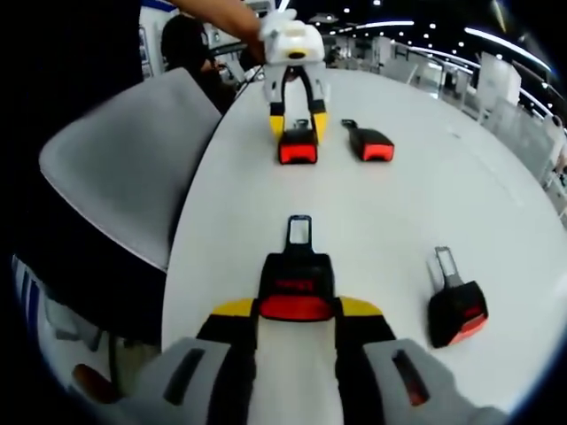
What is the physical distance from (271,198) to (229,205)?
4.7 centimetres

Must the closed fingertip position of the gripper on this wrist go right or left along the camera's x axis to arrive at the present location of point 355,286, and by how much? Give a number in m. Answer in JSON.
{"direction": "right", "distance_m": 0.047}

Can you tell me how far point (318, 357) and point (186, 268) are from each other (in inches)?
5.38

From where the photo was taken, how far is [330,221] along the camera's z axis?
0.175m

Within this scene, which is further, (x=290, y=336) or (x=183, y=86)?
(x=183, y=86)

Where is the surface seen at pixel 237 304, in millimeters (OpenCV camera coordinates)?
(-29, 49, 94)

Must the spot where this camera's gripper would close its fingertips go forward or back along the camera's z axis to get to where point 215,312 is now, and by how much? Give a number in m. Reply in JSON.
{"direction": "back", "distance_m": 0.042}

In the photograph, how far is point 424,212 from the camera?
172 mm

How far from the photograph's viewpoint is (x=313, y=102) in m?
0.233

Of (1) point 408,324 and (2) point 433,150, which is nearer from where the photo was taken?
(1) point 408,324

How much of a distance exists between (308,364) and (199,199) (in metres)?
0.209

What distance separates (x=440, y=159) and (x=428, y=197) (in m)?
0.133

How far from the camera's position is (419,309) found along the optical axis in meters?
0.110

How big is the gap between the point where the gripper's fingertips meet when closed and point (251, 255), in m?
0.058

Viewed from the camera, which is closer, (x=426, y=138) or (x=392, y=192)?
(x=392, y=192)

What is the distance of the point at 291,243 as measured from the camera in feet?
0.494

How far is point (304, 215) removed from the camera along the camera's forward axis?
17.8 centimetres

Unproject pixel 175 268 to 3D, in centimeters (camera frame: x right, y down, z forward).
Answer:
(-11.1, 5.1, 15.3)

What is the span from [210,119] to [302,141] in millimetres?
304

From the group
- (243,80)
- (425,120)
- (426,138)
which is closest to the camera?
(426,138)

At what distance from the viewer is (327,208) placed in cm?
18.6

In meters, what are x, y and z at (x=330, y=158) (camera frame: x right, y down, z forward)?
(0.056, -0.079, 0.243)

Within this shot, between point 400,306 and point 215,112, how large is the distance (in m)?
0.541

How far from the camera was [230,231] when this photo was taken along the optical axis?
0.581 feet

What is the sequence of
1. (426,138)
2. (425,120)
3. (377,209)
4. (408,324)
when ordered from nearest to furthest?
(408,324) → (377,209) → (426,138) → (425,120)

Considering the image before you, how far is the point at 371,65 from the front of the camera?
12.212 feet

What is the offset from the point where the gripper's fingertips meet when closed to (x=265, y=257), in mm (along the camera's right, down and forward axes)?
(-25, -27, 31)
